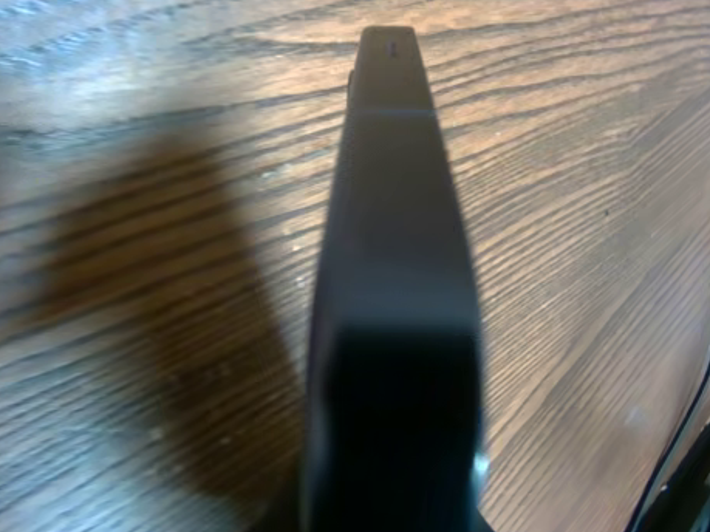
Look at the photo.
1. Is the spot at pixel 641,353 in front of the spot at pixel 115,319, as seen from the camera?
nope
2. what's the real distance the spot at pixel 105,388 to the spot at pixel 115,319
A rough figure will do.
17 mm
3. camera to the spot at pixel 105,388 distance pls
A rough figure will do.
116 mm
4. Depth-wise, the spot at pixel 531,36 or the spot at pixel 252,249: which comes first?
the spot at pixel 252,249
5. how far away is the spot at pixel 237,82 from the camera in this shot
A rough figure will do.
122 mm
6. Depth of the spot at pixel 200,40 from the viewer? A rough figure will do.
115 mm
7. Taking depth into account, what's the distance between the spot at pixel 531,36 and the spot at pixel 252,249? A rough figure will do.
137 mm
